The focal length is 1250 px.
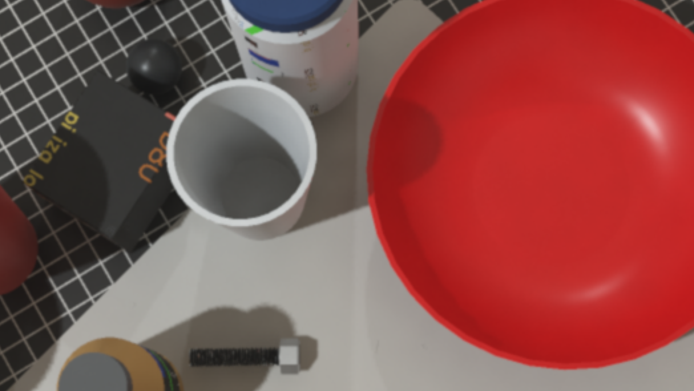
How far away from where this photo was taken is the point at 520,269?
2.100ft

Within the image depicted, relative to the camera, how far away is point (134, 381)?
0.545 meters

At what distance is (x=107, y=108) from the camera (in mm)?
616

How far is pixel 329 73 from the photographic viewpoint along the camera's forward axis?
0.593m

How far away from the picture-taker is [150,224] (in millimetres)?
653

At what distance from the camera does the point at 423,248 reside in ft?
2.058

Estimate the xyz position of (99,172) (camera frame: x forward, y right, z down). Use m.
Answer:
(0.610, -0.122, -0.012)

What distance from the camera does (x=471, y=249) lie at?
64.2 centimetres

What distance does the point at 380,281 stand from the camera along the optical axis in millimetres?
644

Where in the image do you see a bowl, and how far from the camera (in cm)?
(565,177), 64.9 cm

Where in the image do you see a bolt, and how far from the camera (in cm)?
[251, 357], 62.6 cm

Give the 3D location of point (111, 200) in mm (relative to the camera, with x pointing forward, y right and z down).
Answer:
(607, -116, 2)
